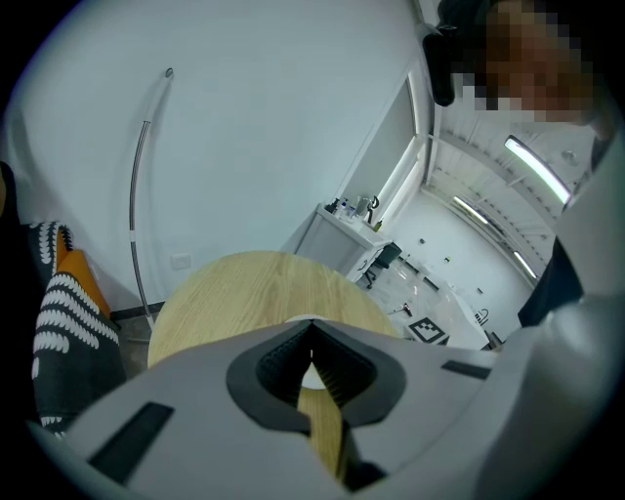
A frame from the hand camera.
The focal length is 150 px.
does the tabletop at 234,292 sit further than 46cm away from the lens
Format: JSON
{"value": false}
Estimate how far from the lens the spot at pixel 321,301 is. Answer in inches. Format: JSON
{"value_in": 15.2}
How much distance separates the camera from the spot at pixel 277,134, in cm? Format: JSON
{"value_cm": 53.3}
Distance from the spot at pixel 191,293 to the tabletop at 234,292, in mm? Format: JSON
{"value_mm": 88}
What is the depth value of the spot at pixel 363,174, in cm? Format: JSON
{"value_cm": 145.6}
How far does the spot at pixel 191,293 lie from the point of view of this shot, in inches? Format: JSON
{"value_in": 9.3}
